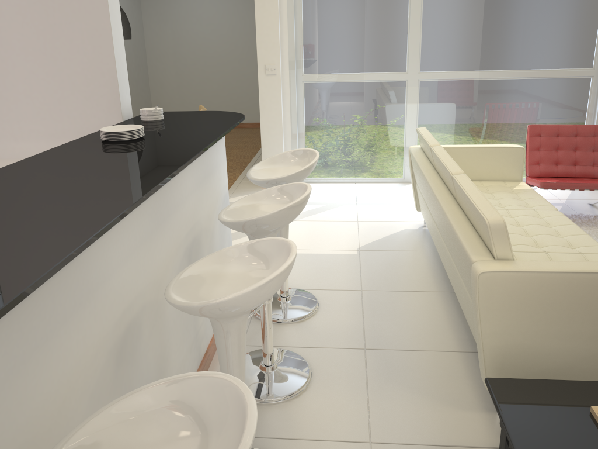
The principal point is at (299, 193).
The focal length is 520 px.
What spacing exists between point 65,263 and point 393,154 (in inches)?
204

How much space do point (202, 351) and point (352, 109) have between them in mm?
3875

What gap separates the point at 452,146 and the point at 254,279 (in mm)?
3157

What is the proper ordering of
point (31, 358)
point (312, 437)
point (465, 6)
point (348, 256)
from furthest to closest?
point (465, 6), point (348, 256), point (312, 437), point (31, 358)

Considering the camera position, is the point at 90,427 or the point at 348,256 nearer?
the point at 90,427

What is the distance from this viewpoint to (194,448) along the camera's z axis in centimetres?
103

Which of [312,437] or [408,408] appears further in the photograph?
[408,408]

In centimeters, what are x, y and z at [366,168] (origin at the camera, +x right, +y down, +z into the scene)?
(80, -31, 612)

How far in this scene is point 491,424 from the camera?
7.58 ft

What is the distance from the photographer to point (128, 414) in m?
1.13

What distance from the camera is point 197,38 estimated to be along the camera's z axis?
9.81 m

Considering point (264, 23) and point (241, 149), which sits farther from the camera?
point (241, 149)

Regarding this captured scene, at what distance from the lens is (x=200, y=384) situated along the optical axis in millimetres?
1129

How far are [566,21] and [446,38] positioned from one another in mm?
1239

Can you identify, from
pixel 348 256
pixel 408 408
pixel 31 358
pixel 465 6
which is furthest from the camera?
pixel 465 6

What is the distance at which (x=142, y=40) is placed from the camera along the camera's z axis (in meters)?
9.81

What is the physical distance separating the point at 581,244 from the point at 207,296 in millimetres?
2482

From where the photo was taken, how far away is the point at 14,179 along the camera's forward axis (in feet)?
6.14

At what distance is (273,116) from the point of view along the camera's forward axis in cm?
588

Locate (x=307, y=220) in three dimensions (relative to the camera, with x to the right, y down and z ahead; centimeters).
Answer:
(8, 26, 494)

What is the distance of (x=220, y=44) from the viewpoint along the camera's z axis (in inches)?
386

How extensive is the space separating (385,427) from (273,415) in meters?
0.51

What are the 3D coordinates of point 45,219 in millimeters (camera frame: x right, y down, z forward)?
(-705, 71, 1437)
